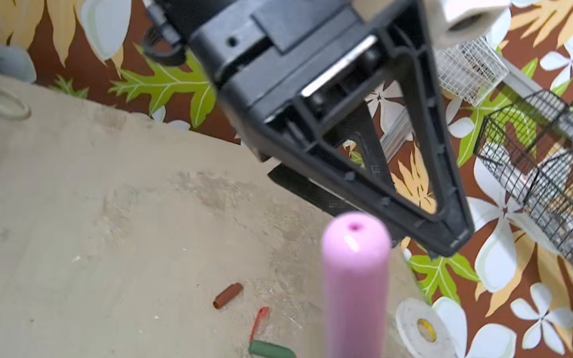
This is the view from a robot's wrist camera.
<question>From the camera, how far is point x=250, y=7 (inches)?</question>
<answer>Around 4.1 inches</answer>
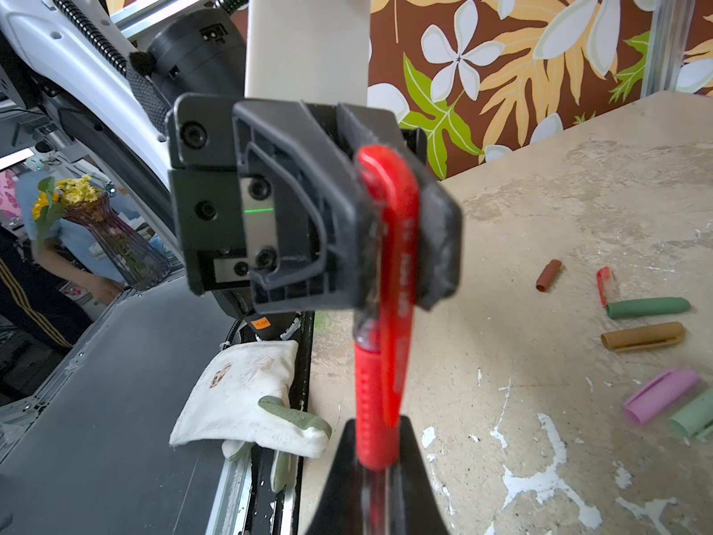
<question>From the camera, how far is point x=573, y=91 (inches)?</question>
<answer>Around 22.6 inches</answer>
